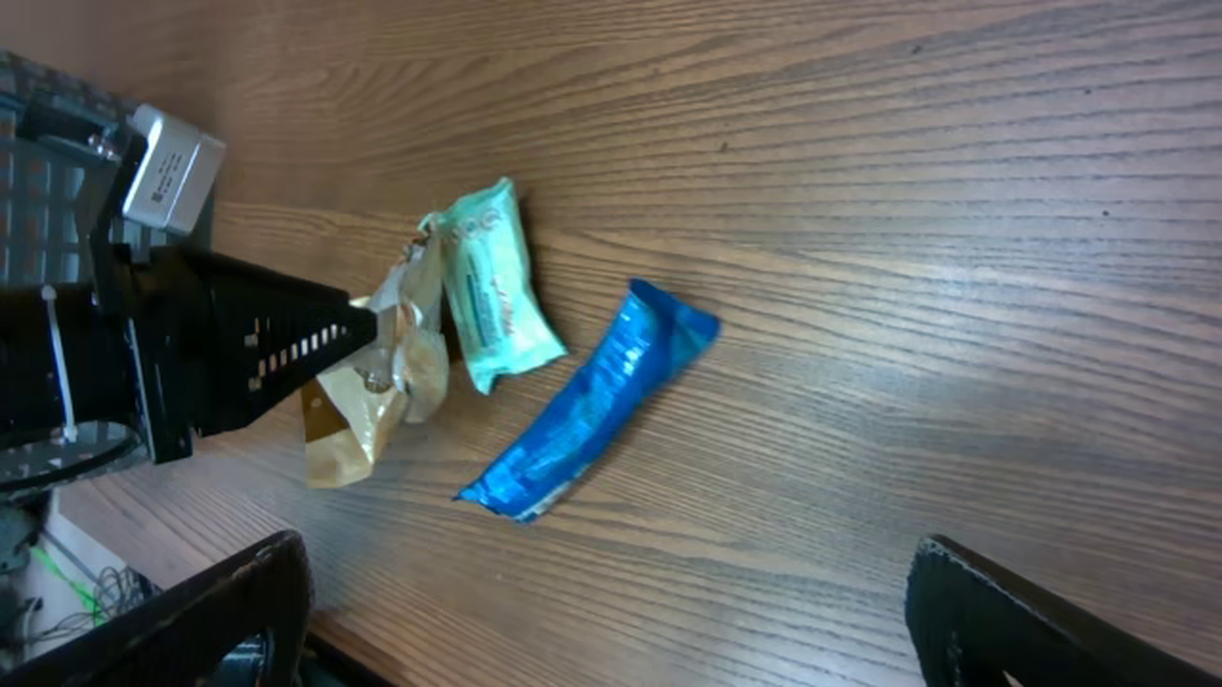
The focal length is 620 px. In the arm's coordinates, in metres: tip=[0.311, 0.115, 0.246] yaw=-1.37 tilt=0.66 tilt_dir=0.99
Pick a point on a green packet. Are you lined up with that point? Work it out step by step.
Green packet: at (510, 344)
Going straight down, the gripper lands at: (847, 415)
Offset right in the picture: about -0.202 m
Offset up in the picture: about 0.037 m
Picture right, in the arm's axes = (cos(yaw), sin(yaw)) = (cos(-1.37), sin(-1.37)) = (0.199, -0.980)
Picture up, in the arm's axes = (-sin(yaw), cos(yaw)) = (0.980, 0.199)
Move = offset right * picture right + offset up * picture up = -0.202 * (0.199, -0.980) + 0.037 * (0.980, 0.199) = (-0.004, 0.205) m
New position = tip + move = (0.311, 0.115) + (-0.004, 0.205) = (0.307, 0.320) m
Length of the move = sqrt((-0.004)^2 + 0.205^2) = 0.205 m
Lined up (within 0.02 m)? 0.205 >= 0.02, so no
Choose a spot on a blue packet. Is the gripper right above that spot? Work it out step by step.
Blue packet: at (663, 333)
Going straight down, the gripper lands at: (847, 415)
Offset right in the picture: about -0.093 m
Offset up in the picture: about 0.042 m
Picture right, in the arm's axes = (cos(yaw), sin(yaw)) = (cos(-1.37), sin(-1.37)) = (0.199, -0.980)
Picture up, in the arm's axes = (-sin(yaw), cos(yaw)) = (0.980, 0.199)
Move = offset right * picture right + offset up * picture up = -0.093 * (0.199, -0.980) + 0.042 * (0.980, 0.199) = (0.023, 0.099) m
New position = tip + move = (0.311, 0.115) + (0.023, 0.099) = (0.334, 0.214) m
Length of the move = sqrt(0.023^2 + 0.099^2) = 0.102 m
Lined up (within 0.02 m)? 0.102 >= 0.02, so no
